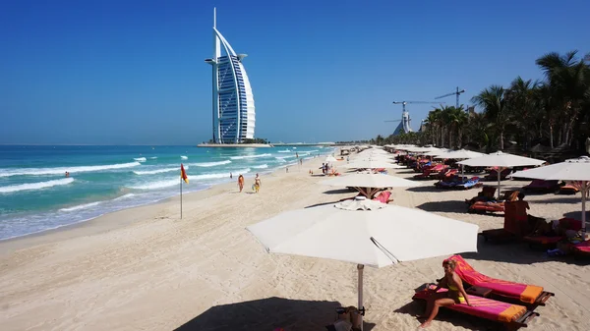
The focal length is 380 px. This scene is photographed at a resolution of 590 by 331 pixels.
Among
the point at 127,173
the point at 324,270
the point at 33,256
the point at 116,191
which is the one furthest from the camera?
the point at 127,173

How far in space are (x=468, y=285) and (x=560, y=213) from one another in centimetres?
684

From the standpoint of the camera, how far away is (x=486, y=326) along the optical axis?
439 cm

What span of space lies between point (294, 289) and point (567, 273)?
13.9 feet

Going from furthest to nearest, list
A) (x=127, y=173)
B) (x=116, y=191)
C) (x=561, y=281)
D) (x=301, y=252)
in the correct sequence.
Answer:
1. (x=127, y=173)
2. (x=116, y=191)
3. (x=561, y=281)
4. (x=301, y=252)

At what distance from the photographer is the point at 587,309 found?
4.71m

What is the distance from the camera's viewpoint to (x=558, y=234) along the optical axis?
699 centimetres

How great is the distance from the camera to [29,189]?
2412 cm

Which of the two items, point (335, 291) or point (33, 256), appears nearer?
point (335, 291)

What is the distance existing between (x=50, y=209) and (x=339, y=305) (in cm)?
1589

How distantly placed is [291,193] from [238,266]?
1146cm

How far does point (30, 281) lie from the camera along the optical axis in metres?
7.45

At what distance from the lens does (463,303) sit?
14.8 ft

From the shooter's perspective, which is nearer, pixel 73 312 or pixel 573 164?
pixel 73 312

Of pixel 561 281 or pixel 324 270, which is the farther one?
pixel 324 270

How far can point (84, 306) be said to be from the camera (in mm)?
5949

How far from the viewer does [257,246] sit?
874cm

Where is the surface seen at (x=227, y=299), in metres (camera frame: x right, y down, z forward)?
(-1.04, 2.06, 5.87)

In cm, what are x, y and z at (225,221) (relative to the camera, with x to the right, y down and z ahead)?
(-223, 180, 1225)

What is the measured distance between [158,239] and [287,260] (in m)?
4.56

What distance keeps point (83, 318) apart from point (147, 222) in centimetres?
776

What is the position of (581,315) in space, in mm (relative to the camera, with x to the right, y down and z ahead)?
(3439, 1805, 4570)

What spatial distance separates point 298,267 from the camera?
7109 mm
